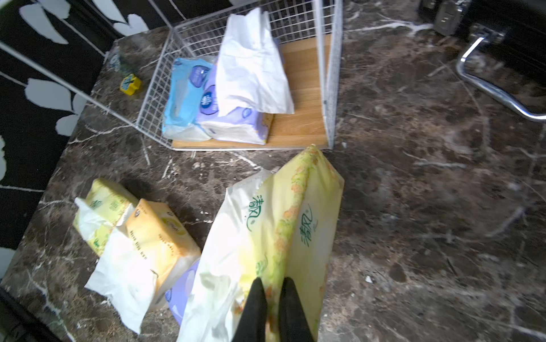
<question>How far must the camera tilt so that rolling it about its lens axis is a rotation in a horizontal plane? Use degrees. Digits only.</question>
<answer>27</answer>
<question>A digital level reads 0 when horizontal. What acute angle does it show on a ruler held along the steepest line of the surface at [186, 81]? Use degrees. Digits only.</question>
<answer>27</answer>
